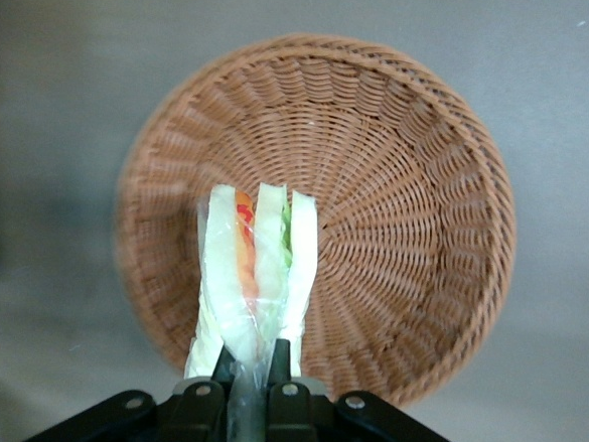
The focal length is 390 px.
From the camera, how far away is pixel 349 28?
313 mm

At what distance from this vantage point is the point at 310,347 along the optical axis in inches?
13.55

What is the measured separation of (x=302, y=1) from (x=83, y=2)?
18.5 centimetres

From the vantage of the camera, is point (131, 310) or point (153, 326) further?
point (131, 310)

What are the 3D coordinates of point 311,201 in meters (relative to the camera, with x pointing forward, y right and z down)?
(0.196, 0.008, -0.009)

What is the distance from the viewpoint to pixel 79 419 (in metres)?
0.099

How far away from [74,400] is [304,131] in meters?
0.358

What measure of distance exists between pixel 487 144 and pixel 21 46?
38.8 cm

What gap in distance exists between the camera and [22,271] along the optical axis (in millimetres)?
374

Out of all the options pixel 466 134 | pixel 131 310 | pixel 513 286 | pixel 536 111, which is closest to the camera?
pixel 466 134

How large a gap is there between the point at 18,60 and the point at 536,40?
42.7cm

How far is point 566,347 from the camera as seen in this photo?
33.4 centimetres

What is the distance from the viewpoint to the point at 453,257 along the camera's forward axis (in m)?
0.307

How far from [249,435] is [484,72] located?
0.307 m

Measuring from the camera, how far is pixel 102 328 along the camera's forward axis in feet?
1.232

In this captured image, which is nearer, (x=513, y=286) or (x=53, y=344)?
(x=513, y=286)

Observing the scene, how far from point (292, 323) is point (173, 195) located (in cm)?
20.2

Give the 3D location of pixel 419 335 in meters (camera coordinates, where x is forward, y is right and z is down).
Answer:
(0.315, 0.101, 0.093)

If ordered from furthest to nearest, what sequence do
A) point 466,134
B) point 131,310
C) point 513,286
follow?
point 131,310, point 513,286, point 466,134

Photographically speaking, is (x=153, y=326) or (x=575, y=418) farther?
(x=575, y=418)

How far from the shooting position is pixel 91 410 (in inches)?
4.08

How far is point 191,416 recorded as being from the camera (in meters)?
0.100

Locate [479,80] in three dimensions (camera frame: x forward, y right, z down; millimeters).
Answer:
(309, 144, -110)
